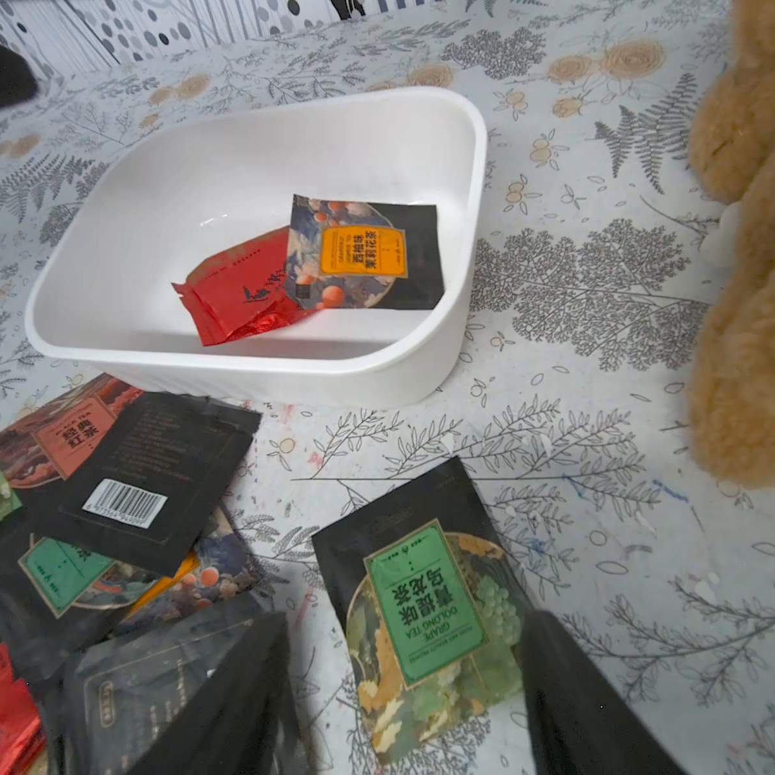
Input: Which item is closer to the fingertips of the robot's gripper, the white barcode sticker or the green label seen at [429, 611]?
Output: the green label
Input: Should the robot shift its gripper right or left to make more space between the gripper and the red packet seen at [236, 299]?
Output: right
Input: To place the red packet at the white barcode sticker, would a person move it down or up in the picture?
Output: down
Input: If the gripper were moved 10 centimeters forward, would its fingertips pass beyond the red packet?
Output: no
